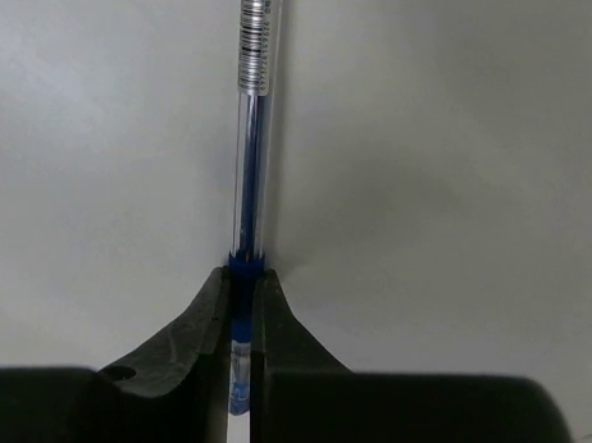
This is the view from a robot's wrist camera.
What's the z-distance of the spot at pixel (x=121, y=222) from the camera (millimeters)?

The range from the camera to the spot at pixel (x=121, y=222) is 139 mm.

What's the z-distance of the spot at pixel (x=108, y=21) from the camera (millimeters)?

The range from the camera to the spot at pixel (x=108, y=21) is 110 mm.

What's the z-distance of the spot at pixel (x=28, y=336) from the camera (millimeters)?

The range from the camera to the spot at pixel (x=28, y=336) is 164 mm.

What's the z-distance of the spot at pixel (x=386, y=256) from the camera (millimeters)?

The range from the camera to the spot at pixel (x=386, y=256) is 142 mm.

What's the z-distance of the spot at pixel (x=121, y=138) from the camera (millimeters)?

The range from the camera to the spot at pixel (x=121, y=138) is 125 mm.

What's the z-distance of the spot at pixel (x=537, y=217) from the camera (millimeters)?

The range from the camera to the spot at pixel (x=537, y=217) is 134 mm.

